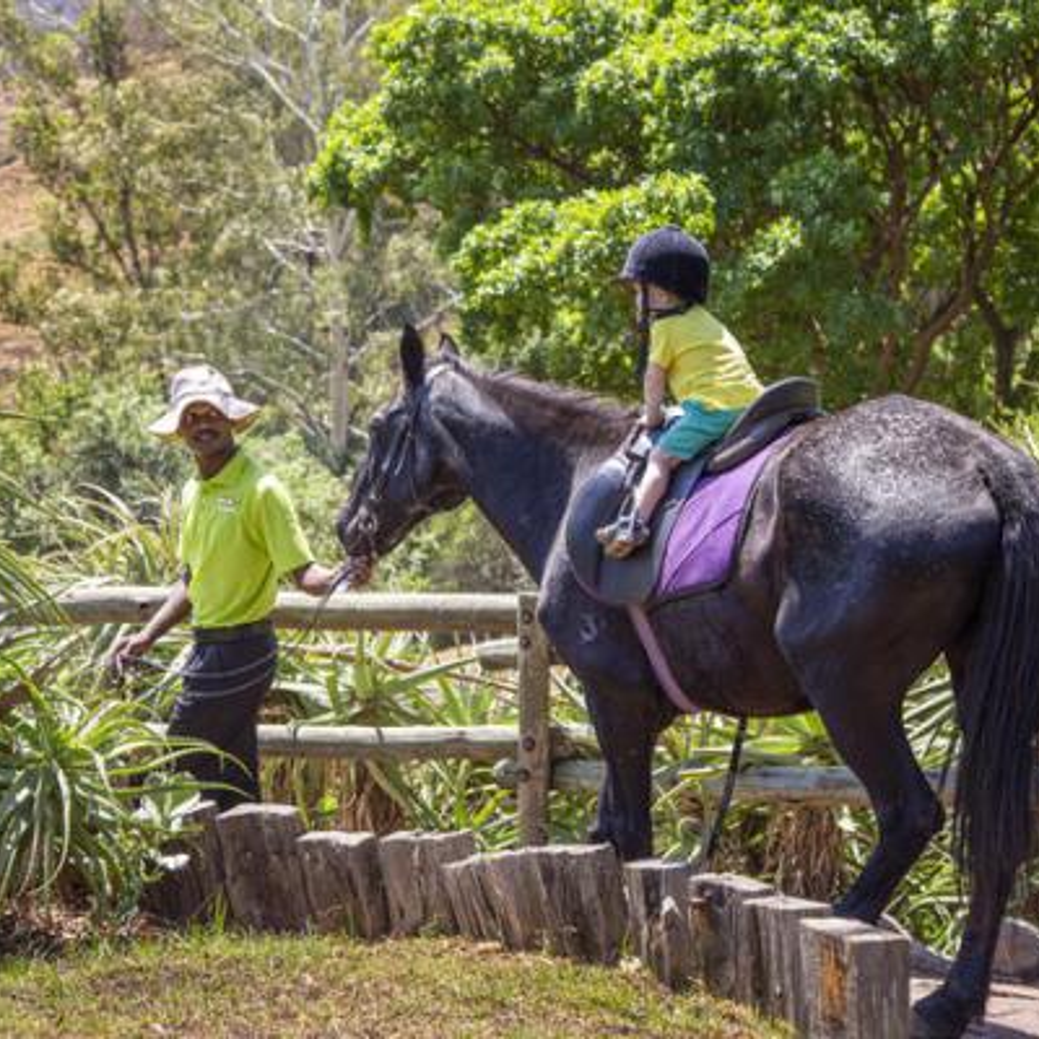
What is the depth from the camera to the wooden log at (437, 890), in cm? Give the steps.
Edge pixels: (447, 831), (453, 933)
True size across the view ~ 32.3 cm
Size in pixels = sqrt((453 - 447)**2 + (933 - 831)**2) = 102 px
Focal length ~ 1990 px
Distance from the camera = focal length * true size / size in pixels = 1990 * 32.3 / 102 = 630.2 cm
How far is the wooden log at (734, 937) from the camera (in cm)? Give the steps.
Edge pixels: (732, 874), (732, 998)
True size across the view ~ 33.7 cm
Size in pixels = 998 - 874 = 124 px
Distance from the camera = focal length * true size / size in pixels = 1990 * 33.7 / 124 = 540.8 cm
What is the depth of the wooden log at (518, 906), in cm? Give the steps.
Edge pixels: (502, 851), (532, 949)
True size across the view ~ 31.1 cm
Size in pixels = sqrt((532 - 502)**2 + (949 - 851)**2) = 102 px
Distance from the camera = focal length * true size / size in pixels = 1990 * 31.1 / 102 = 606.8 cm
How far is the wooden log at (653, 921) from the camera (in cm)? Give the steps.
Edge pixels: (664, 860), (664, 982)
True size across the view ~ 34.5 cm
Size in pixels = 982 - 860 = 122 px
Distance from the camera = focal length * true size / size in pixels = 1990 * 34.5 / 122 = 562.7 cm
